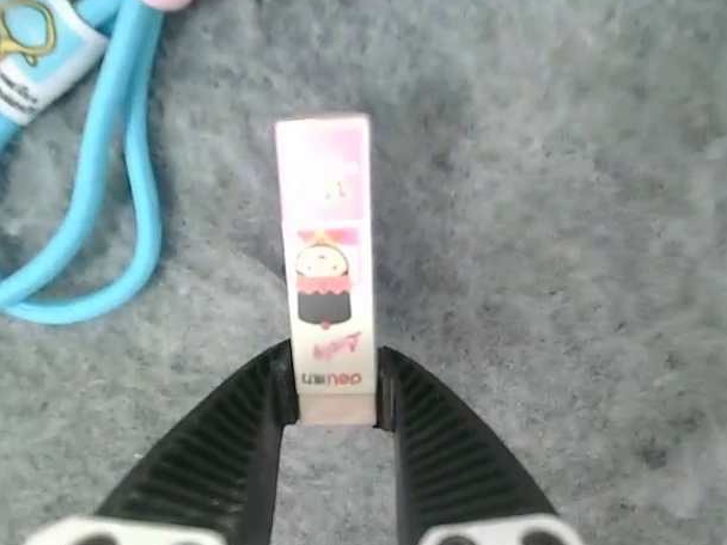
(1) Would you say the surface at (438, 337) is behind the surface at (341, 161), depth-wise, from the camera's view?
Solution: Yes.
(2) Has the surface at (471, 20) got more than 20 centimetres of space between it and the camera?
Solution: No.
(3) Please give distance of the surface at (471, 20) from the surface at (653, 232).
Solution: 7.3 centimetres.
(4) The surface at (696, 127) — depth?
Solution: 13.7 centimetres.
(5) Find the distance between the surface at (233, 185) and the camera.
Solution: 13.6 centimetres.
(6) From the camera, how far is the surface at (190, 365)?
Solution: 14.8 centimetres.
